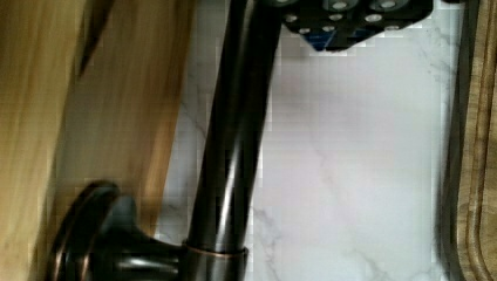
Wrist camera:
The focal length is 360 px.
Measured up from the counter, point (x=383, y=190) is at 0 millimeters.
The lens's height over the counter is 220 millimeters.
